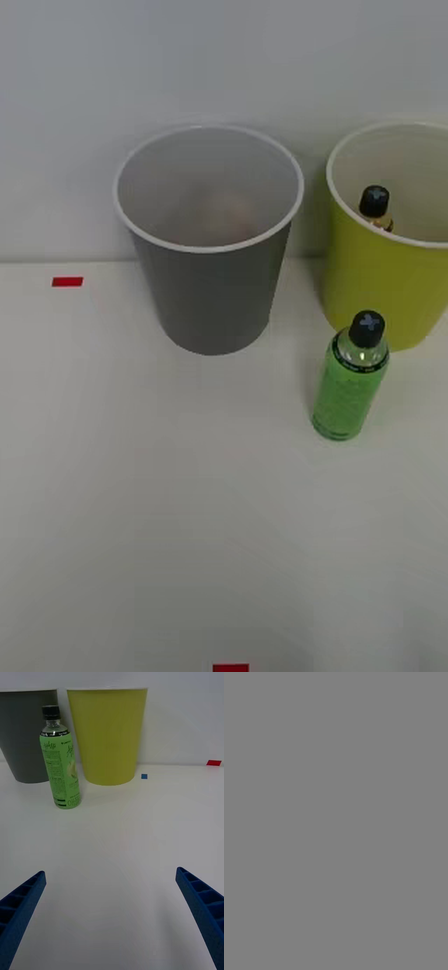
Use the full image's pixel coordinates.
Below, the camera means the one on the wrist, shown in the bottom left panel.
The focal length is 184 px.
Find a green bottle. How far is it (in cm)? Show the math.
Location: (60, 762)
Opposite edges: (50, 705), (67, 809)
Span in the image = √((67 − 50)² + (809 − 705)²) = 105 px
Physical span ≈ 20.6 cm
Depth = focal length × physical span ÷ span in the image = 184 × 20.6 ÷ 105 = 36.1 cm
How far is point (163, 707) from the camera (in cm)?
54.4
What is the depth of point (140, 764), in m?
0.660
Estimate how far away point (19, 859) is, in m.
0.308
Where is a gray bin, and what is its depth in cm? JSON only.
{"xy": [28, 737], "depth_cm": 46.1}
